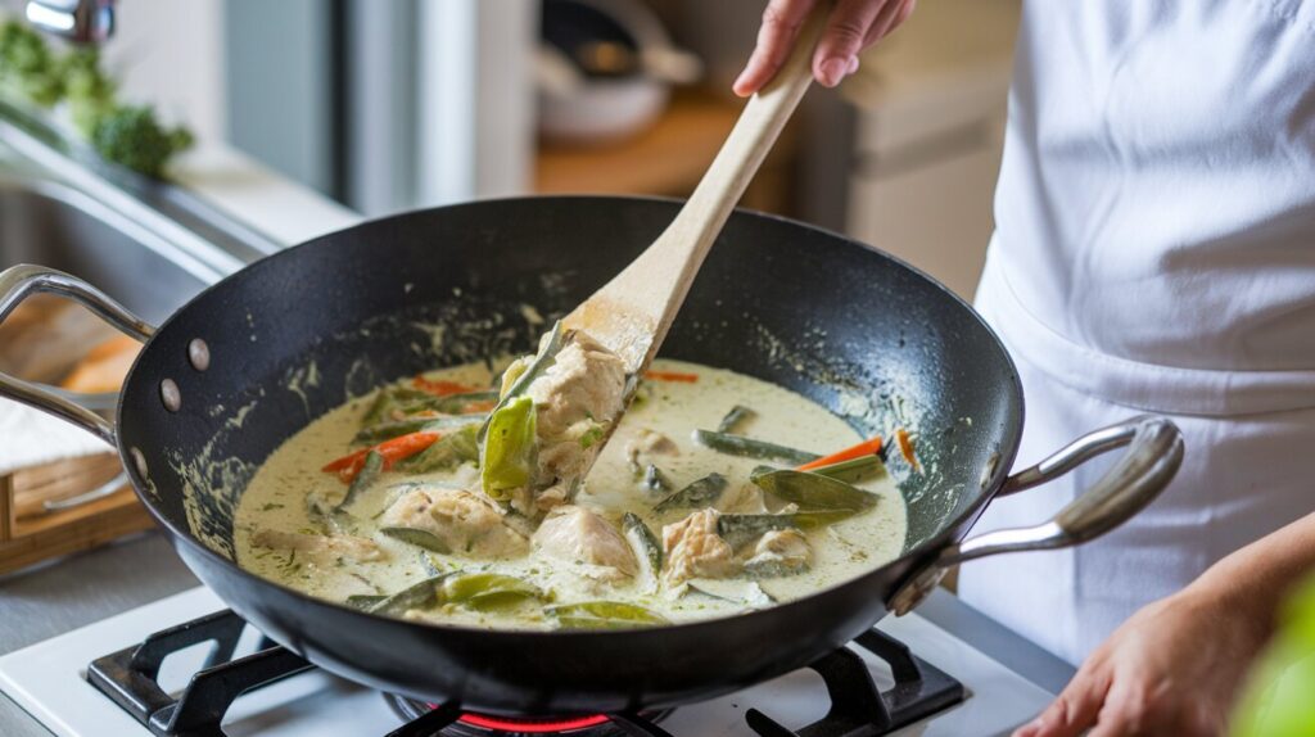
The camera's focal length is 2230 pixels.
Which one is closer up, the broccoli floret at (139, 139) or the surface at (1071, 213)?
Answer: surface at (1071, 213)
How far is the orange carrot slice at (384, 451) away from the broccoli floret at (139, 139) (cm)? Number only.
Answer: 32.5
From the camera, how far is the chicken piece at (577, 407) (cm)? Number only.
Answer: 84.3
Camera distance of the orange carrot slice at (384, 451) (cm)? Number only.
Answer: 89.6
Estimate depth: the surface at (699, 583). Answer in cm. Number only.
Answer: 81.5
